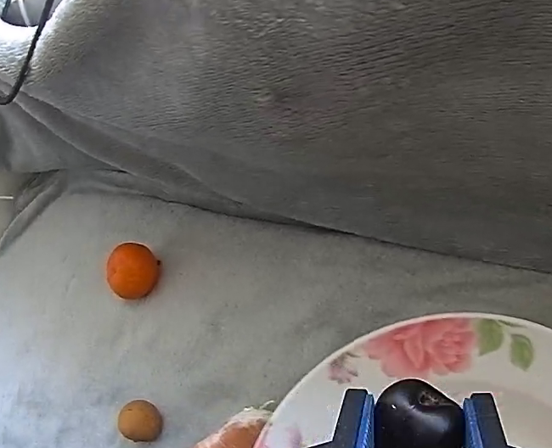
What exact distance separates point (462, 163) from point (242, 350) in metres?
0.164

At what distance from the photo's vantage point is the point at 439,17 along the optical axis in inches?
5.03

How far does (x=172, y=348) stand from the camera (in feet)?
1.038

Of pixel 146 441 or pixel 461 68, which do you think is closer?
pixel 461 68

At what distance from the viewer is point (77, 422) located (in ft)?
1.088

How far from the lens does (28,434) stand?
1.169ft

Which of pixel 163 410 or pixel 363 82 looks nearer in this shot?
pixel 363 82

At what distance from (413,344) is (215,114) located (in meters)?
0.124

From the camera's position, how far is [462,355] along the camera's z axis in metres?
0.198

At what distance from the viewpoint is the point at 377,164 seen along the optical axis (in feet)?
0.677

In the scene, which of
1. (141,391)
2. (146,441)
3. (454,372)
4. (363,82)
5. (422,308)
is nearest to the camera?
(363,82)

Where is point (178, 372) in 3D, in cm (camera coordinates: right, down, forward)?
(-6.1, 8.7, 30.4)

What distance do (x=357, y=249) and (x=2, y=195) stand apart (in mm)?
429

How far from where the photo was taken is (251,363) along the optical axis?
279 millimetres

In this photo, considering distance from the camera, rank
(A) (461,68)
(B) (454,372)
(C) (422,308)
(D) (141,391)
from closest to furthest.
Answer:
(A) (461,68) < (B) (454,372) < (C) (422,308) < (D) (141,391)

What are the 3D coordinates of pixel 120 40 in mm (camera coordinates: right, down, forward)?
(-65, -73, 195)

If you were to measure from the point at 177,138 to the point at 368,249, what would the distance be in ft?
0.379

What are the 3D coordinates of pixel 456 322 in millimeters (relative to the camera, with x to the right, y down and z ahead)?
(72, 39, 199)

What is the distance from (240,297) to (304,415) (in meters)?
0.103

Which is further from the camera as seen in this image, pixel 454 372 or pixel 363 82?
pixel 454 372

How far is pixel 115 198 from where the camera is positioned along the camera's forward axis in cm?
43.5

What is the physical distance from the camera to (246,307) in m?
0.301

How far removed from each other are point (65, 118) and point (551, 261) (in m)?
0.309
